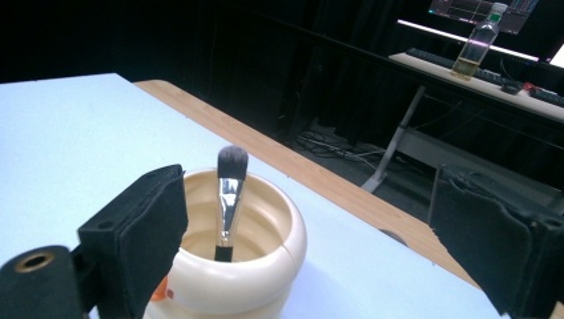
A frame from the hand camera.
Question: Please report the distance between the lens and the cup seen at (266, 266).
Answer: 149 millimetres

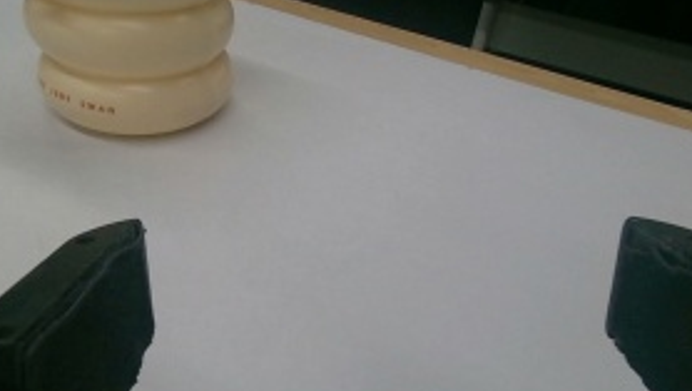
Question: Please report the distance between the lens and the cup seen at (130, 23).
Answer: 243 millimetres

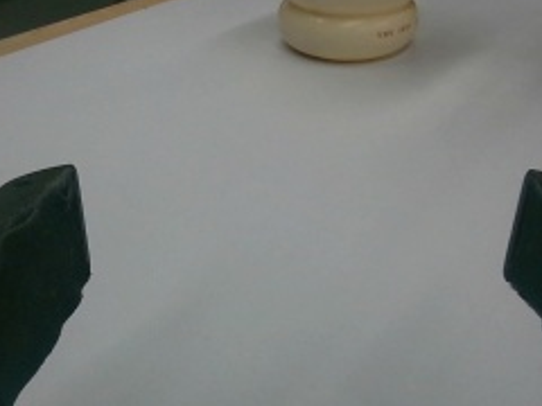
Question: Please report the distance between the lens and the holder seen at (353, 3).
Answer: 321 millimetres

